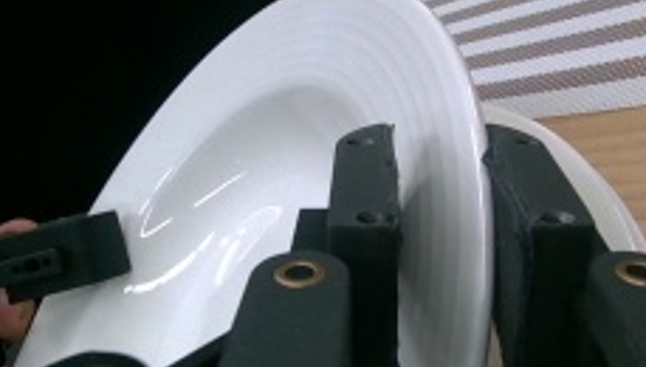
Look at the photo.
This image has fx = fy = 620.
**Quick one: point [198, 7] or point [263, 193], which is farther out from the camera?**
Point [198, 7].

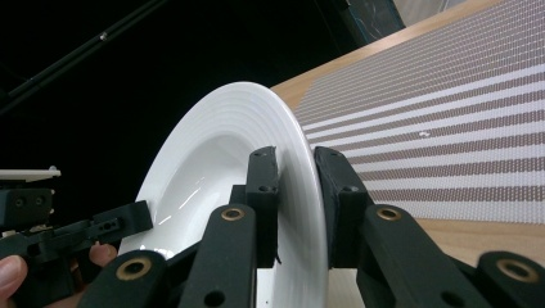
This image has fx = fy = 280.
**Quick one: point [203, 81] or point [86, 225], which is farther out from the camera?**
Point [203, 81].

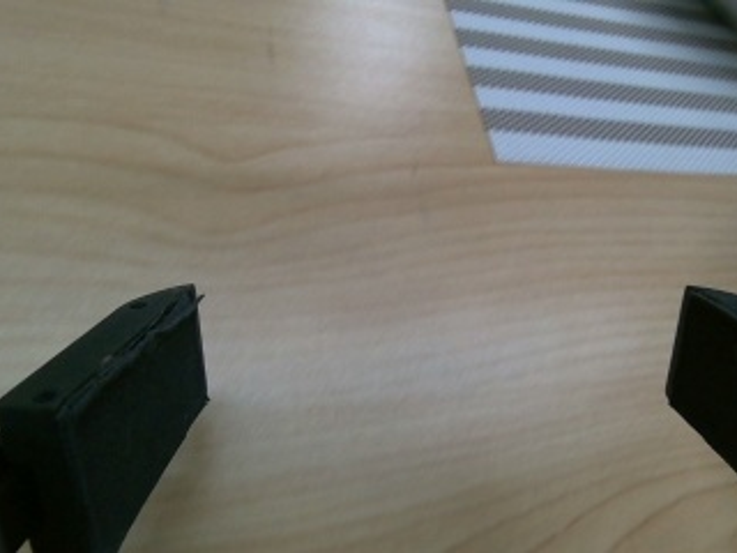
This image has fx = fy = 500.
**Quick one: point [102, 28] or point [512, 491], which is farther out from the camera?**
Point [102, 28].

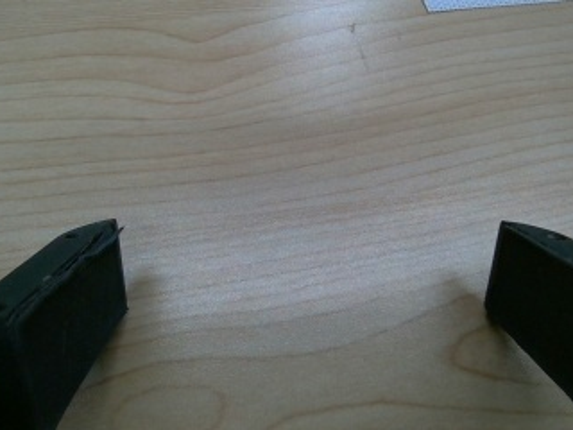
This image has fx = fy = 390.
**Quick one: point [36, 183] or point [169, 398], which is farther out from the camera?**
Point [36, 183].

